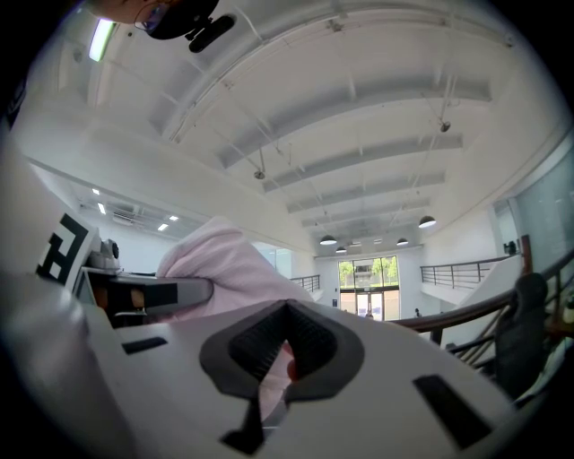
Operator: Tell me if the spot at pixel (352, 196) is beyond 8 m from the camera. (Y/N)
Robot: N.
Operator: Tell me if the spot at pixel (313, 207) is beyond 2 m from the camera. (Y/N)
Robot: Y.
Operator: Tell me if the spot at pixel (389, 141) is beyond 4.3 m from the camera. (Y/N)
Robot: N.
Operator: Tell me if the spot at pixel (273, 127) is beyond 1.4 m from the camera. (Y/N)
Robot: Y.
